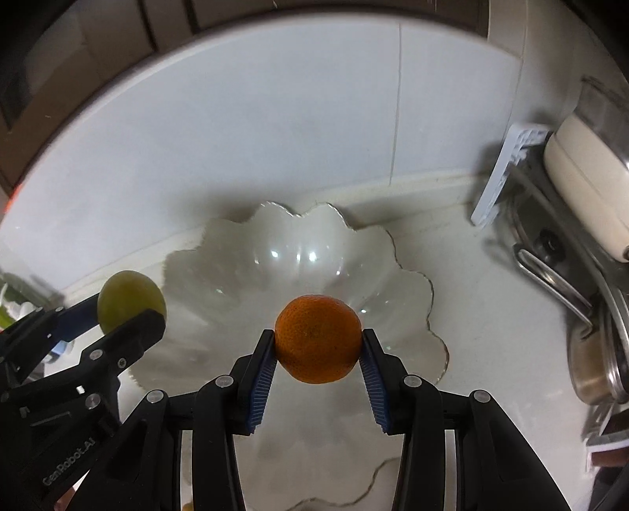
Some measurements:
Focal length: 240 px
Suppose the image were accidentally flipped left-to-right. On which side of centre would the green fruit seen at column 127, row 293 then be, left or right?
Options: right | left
right
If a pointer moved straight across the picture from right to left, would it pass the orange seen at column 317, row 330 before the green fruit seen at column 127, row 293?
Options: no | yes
yes
